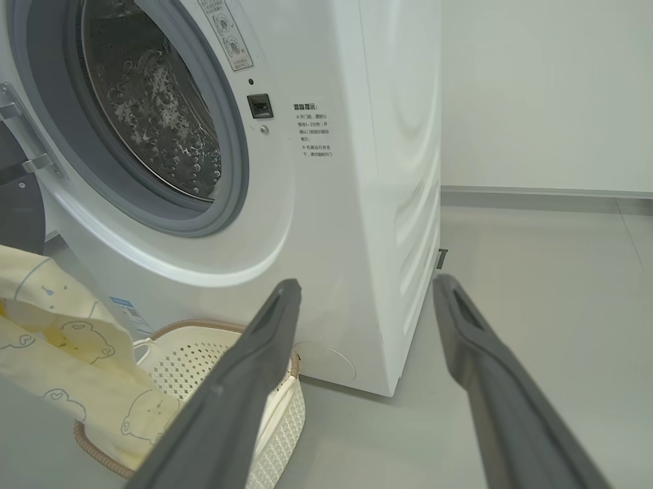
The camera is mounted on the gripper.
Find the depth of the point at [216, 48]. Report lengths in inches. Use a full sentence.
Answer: The z-distance from the camera to the point at [216, 48] is 12.3 in.
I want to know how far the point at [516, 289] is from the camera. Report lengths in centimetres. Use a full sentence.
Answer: From the lens, the point at [516, 289] is about 68.3 cm away.
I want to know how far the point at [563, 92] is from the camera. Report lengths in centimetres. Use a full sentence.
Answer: The camera sees the point at [563, 92] at a depth of 70.0 cm.
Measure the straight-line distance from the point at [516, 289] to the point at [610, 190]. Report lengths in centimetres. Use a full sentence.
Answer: The actual distance between the point at [516, 289] and the point at [610, 190] is close to 41.1 cm.
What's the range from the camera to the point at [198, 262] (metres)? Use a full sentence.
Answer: Seen from the camera, the point at [198, 262] lies at a depth of 0.542 m.
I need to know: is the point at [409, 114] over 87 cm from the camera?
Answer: no
